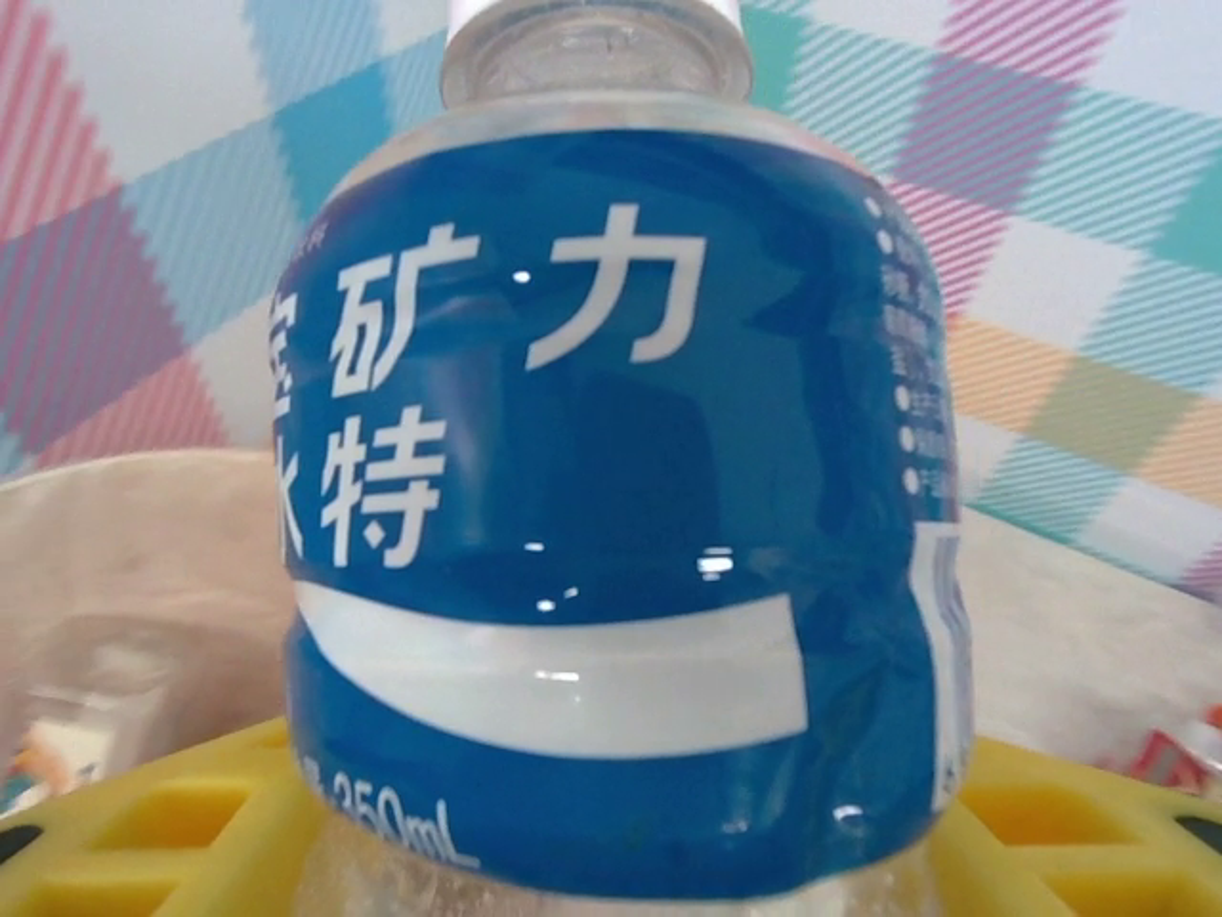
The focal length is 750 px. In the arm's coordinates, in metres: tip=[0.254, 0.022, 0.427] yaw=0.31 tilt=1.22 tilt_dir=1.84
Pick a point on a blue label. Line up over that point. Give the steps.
Blue label: pixel (617, 434)
Spot straight below the gripper: (606, 744)
Error right in the image: about -0.005 m
Error up in the image: about 0.004 m
Image right, in the arm's axes = (cos(yaw), sin(yaw)) = (cos(0.31), sin(0.31)) = (0.952, 0.305)
Image up, in the arm's axes = (-sin(yaw), cos(yaw)) = (-0.305, 0.952)
Move = error right * image right + error up * image up = -0.005 * (0.952, 0.305) + 0.004 * (-0.305, 0.952) = (-0.006, 0.002) m
New position = tip + move = (0.254, 0.022) + (-0.006, 0.002) = (0.248, 0.024) m
Length of the move = sqrt((-0.006)^2 + 0.002^2) = 0.006 m
Already lined up (within 0.02 m)? 0.006 < 0.02, so yes
